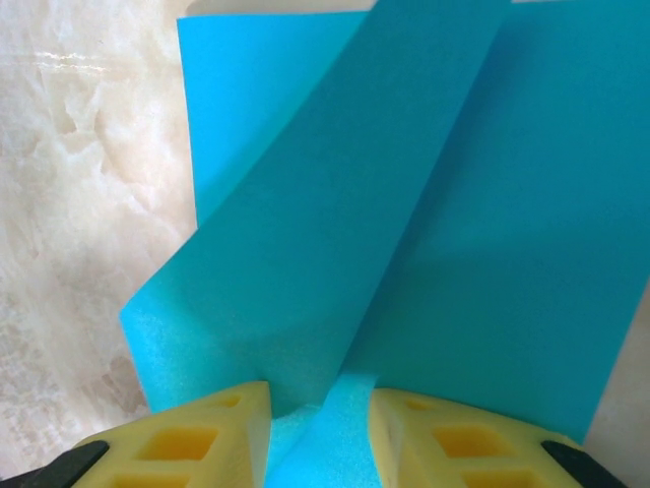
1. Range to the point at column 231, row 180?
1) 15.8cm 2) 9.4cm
2
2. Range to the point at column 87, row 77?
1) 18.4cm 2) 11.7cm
2
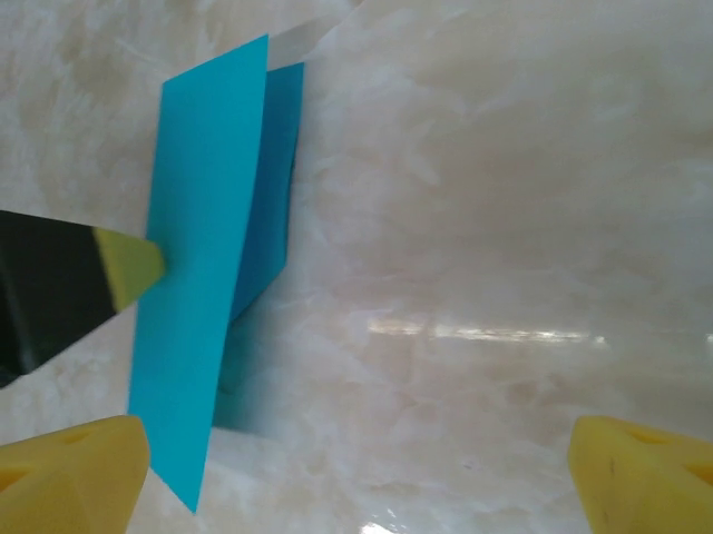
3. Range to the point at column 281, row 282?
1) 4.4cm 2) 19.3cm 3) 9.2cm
2
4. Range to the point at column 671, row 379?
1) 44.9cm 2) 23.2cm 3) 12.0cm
3
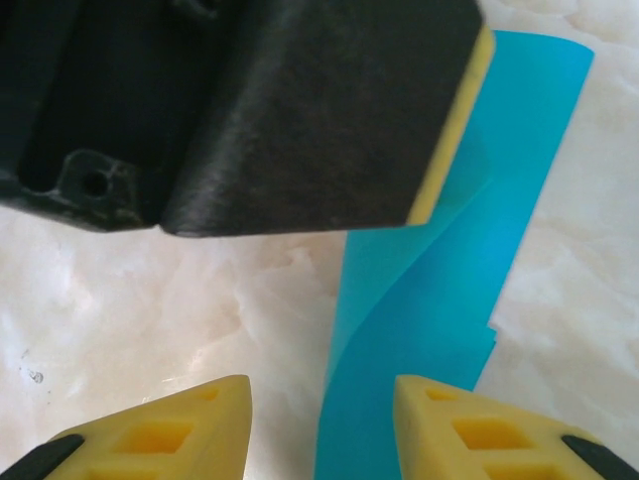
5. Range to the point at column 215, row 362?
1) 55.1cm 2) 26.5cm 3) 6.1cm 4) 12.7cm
4
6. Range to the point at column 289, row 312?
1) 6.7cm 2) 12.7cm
2
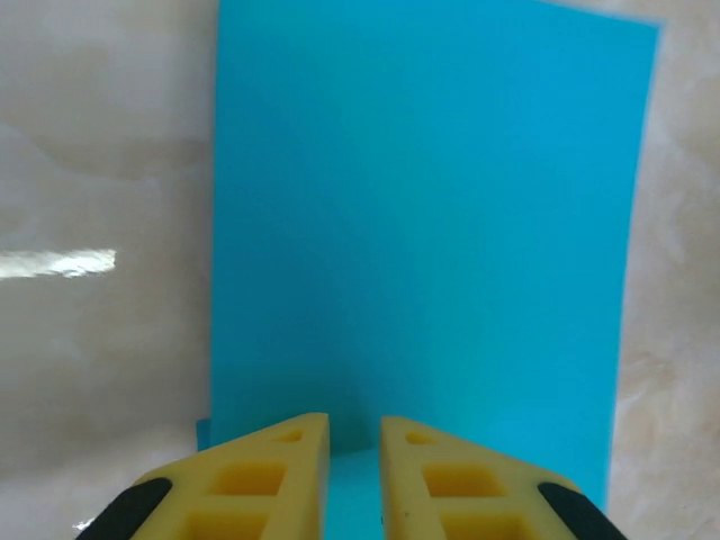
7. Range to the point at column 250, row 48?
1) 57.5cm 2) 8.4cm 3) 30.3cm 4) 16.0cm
2
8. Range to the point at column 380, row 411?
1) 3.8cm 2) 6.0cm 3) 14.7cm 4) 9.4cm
4
